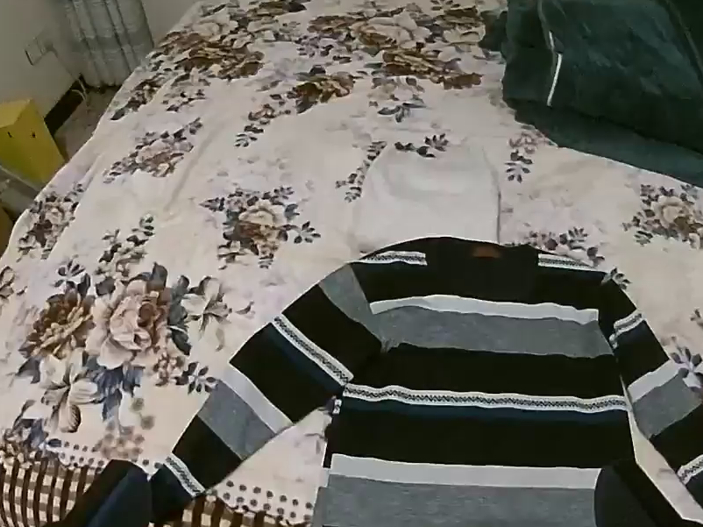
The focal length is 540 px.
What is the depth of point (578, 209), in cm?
92.3
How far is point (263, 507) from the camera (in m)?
0.640
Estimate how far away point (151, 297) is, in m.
0.838
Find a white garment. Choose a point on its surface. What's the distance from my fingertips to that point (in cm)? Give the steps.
Where the fingertips would meet: at (366, 441), depth: about 13.1 cm
White garment: at (442, 195), depth: about 92.5 cm
Forward = object depth - fingertip depth = 92.5 - 13.1 = 79.4 cm
Right of the fingertips: about 13.1 cm
Down from the fingertips: about -22.2 cm
Total distance = sqrt(forward^2 + right^2 + down^2) = sqrt(79.4^2 + 13.1^2 + (-22.2)^2) = 83.5 cm
